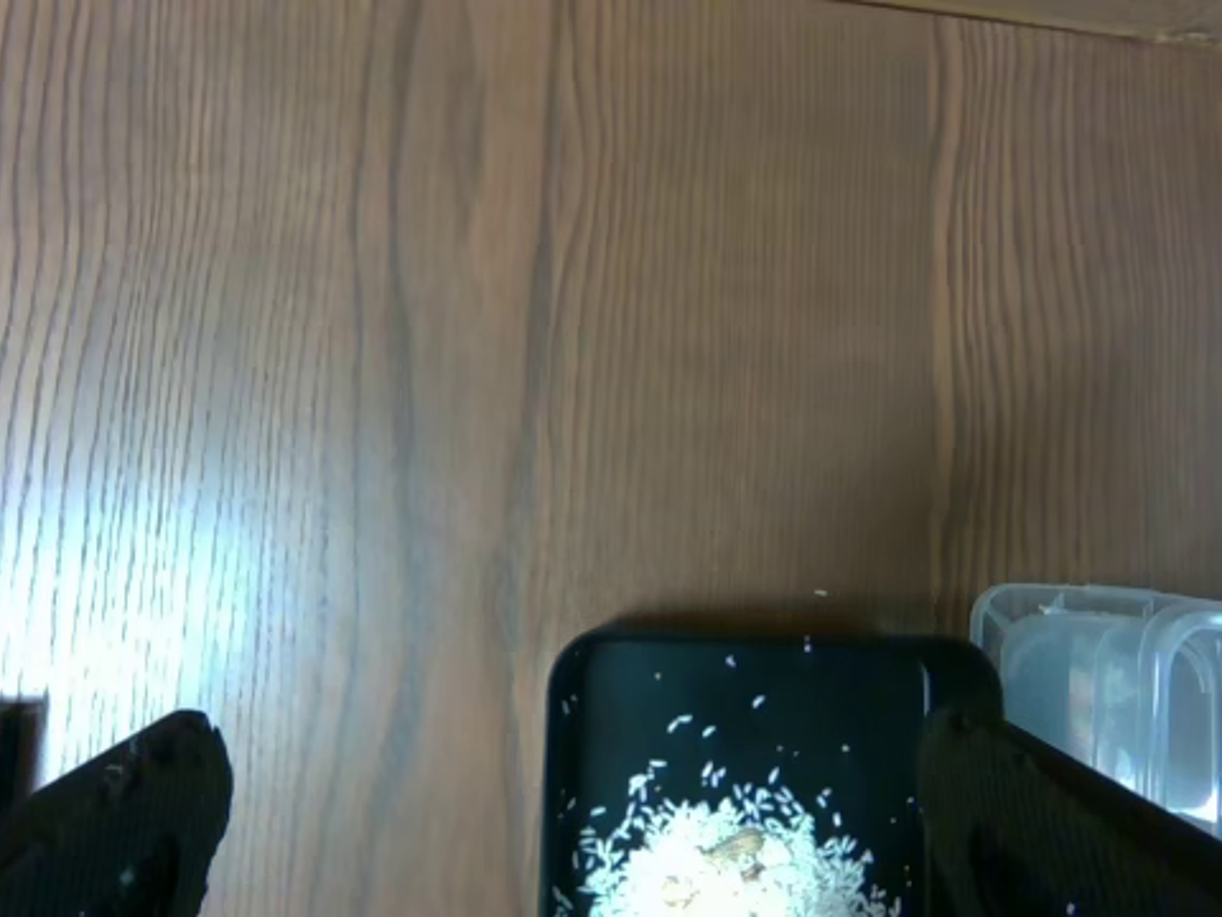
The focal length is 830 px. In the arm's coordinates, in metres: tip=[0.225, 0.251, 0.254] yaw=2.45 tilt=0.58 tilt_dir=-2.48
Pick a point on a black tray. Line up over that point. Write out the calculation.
Black tray: pixel (851, 691)
Spot straight below the gripper: (476, 605)
Offset right in the picture ≈ 0.168 m
Offset up in the picture ≈ -0.037 m
Picture right, in the arm's axes = (cos(yaw), sin(yaw)) = (cos(2.45), sin(2.45)) = (-0.770, 0.638)
Picture up, in the arm's axes = (-sin(yaw), cos(yaw)) = (-0.638, -0.770)
Move = offset right × picture right + offset up × picture up = 0.168 × (-0.770, 0.638) + (-0.037) × (-0.638, -0.770) = (-0.106, 0.136) m
New position = tip + move = (0.225, 0.251) + (-0.106, 0.136) = (0.119, 0.387) m
Distance to move = √((-0.106)² + 0.136²) = 0.172 m
Lined up before moving (within 0.02 m)? 0.172 ≥ 0.02, so no
